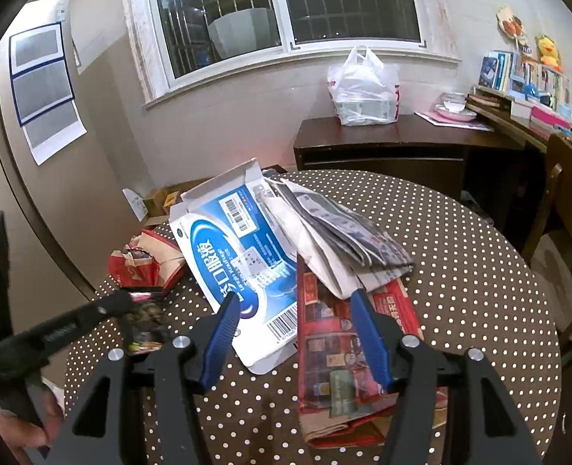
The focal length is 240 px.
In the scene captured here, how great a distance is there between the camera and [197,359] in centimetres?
6.8

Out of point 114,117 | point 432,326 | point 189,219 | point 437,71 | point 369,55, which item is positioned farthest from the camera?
point 114,117

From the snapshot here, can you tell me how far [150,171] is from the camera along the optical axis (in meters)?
1.306

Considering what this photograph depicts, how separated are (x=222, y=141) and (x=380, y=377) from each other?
4.112 ft

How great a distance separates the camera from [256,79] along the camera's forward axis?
0.917m

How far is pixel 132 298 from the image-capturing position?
174 mm

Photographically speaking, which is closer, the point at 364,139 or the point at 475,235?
the point at 475,235

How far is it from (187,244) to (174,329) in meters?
0.088

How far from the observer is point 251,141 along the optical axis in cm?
112.5

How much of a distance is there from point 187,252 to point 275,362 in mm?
140

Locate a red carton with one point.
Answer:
[349, 347]

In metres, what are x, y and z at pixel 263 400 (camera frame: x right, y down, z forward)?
(-0.017, 0.122, 0.140)

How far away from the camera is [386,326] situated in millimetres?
83

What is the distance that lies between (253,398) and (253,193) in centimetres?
20.5

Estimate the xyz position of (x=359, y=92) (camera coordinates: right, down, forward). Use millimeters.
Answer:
(260, -507, 718)

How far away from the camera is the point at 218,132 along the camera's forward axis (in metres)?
1.110

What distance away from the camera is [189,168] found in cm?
126.6

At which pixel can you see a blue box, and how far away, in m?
(238,255), 0.239 m

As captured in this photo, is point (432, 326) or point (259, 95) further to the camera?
point (259, 95)
